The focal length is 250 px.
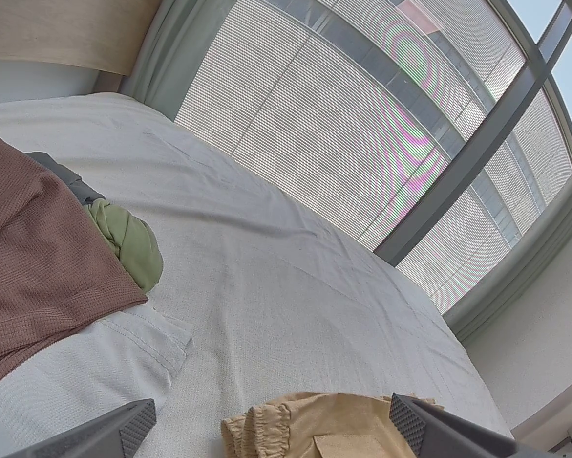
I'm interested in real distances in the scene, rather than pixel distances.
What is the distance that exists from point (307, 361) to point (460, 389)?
0.643 metres

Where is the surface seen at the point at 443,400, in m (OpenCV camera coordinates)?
(0.384, 0.384, 0.458)

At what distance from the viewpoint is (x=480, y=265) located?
1498 millimetres

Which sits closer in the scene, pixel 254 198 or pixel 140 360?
pixel 140 360

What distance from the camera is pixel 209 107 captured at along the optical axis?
108.7cm

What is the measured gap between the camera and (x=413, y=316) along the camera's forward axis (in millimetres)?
839

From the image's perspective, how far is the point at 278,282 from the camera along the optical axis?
0.444 metres

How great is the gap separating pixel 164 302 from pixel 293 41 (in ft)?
3.984

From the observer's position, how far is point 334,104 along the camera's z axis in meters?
1.151

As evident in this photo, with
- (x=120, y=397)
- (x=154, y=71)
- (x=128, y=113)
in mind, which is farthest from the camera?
(x=154, y=71)

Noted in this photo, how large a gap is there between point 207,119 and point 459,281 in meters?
1.809

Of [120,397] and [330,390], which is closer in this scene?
[120,397]

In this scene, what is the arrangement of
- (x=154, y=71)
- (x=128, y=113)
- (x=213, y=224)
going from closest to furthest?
(x=213, y=224), (x=128, y=113), (x=154, y=71)

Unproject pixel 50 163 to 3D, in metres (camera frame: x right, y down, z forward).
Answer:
(-0.267, -0.089, 0.223)

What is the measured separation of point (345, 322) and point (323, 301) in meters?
0.060

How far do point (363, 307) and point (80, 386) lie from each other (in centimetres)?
59.2

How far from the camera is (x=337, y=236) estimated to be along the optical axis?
1.074 metres

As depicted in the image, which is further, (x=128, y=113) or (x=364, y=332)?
(x=128, y=113)

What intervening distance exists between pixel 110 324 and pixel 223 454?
146 mm

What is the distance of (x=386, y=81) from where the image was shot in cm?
113.0

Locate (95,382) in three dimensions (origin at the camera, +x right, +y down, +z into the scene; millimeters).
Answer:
(-127, 97, 120)

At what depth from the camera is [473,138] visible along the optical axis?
1264 mm

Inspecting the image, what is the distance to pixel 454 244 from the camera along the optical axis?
4.673 ft
